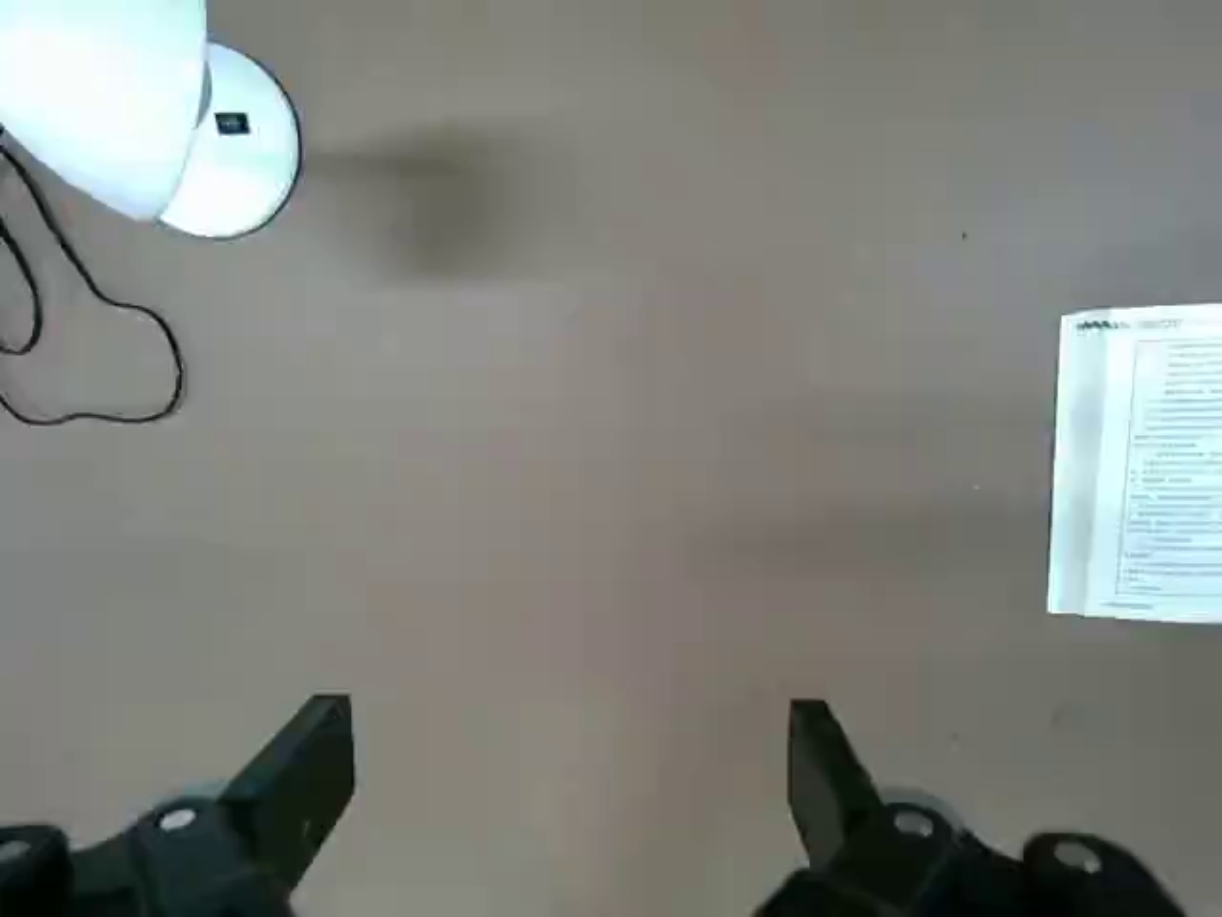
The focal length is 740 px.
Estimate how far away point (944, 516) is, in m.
0.590
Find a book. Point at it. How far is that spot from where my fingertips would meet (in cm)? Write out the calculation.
Where the fingertips would meet: pixel (575, 709), depth ≈ 15.6 cm
Book: pixel (1148, 465), depth ≈ 55.7 cm
Forward = object depth − fingertip depth = 55.7 − 15.6 = 40.1 cm
Right of the fingertips ≈ 41.4 cm
Down from the fingertips ≈ -5.3 cm
Distance = √(forward² + right² + down²) = √(40.1² + 41.4² + (-5.3)²) = 57.9 cm
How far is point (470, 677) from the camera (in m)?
0.629
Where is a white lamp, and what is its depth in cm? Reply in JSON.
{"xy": [144, 113], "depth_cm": 29.6}
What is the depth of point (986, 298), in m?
0.562
